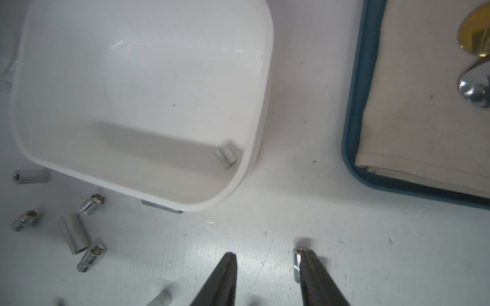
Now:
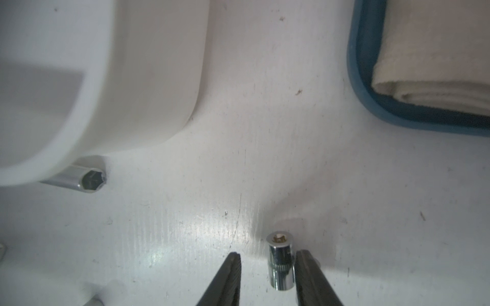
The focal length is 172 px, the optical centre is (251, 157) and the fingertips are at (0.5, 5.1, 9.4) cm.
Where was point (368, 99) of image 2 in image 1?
[353, 171]
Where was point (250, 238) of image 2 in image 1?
[281, 250]
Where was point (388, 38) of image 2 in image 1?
[361, 142]
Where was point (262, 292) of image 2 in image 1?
[287, 289]
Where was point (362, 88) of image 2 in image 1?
[348, 164]
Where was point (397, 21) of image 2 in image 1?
[366, 136]
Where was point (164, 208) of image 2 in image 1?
[224, 227]
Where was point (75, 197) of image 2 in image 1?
[163, 216]
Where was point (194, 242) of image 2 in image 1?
[243, 251]
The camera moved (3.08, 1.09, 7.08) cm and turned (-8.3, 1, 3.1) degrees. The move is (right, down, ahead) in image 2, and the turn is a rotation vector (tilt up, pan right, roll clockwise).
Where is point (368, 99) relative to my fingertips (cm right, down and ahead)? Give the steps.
Same point in image 1: (353, 171)
Lens distortion: small, but non-square pixels can throw off triangulation
Estimated depth ≈ 8.5 cm
Right of the camera ≈ 5.8 cm
Down from the camera ≈ -2.7 cm
Offset = (right, down, depth) - fingertips = (5.8, -2.7, 8.5) - (0.5, 5.1, 9.4) = (5.3, -7.8, -0.9) cm
If I closed now, would that point be between the fingertips? no
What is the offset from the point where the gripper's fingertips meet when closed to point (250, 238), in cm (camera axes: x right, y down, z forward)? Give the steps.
Same point in image 1: (281, 250)
Lens distortion: small
Corrected for the turn = (281, 250) rotated by (8.3, -1, -3.1) degrees = (280, 218)
Disparity in x = 280 - 250 = 30 px
Pixels from centre = 280 - 251 = 29 px
Depth = (focal length * move right - pixels from centre * move ahead) / disparity = (172 * 3.08 - 29 * 7.08) / 30 = (529.76 - 205.32) / 30 = 324.44 / 30 = 10.8 cm
Right of the camera ≈ -0.1 cm
Down from the camera ≈ 4.7 cm
Offset = (right, down, depth) - fingertips = (-0.1, 4.7, 10.8) - (0.5, 5.1, 9.4) = (-0.6, -0.4, 1.4) cm
If I closed now, would that point be between the fingertips? maybe
